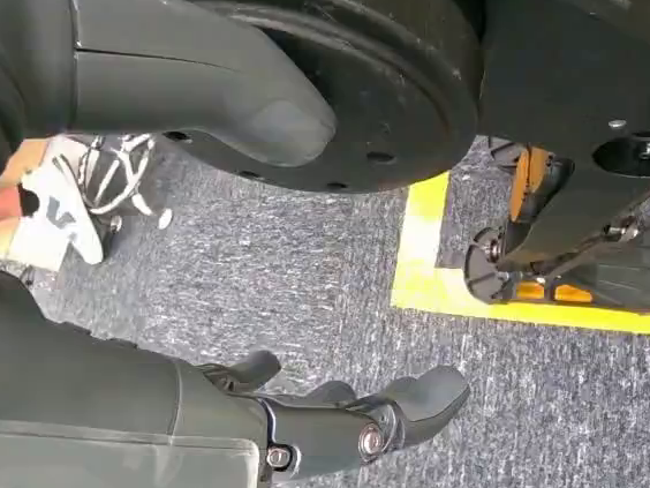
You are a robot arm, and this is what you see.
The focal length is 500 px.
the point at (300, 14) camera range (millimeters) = 109
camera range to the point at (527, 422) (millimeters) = 597
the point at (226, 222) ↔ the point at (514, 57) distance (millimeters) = 893
